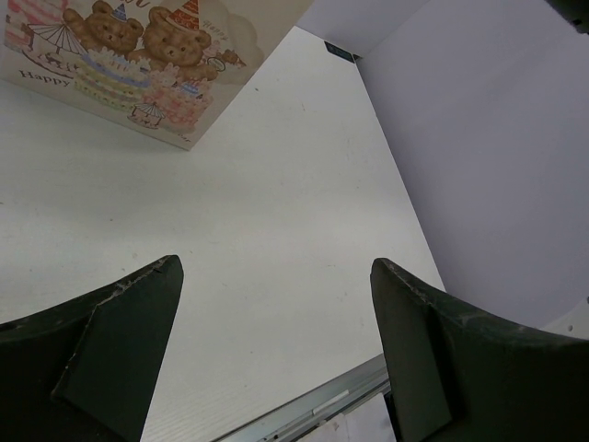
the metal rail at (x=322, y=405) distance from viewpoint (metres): 0.481
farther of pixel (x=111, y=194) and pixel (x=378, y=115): pixel (x=378, y=115)
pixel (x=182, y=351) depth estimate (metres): 0.381
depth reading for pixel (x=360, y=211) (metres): 0.693
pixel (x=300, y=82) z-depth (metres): 0.726
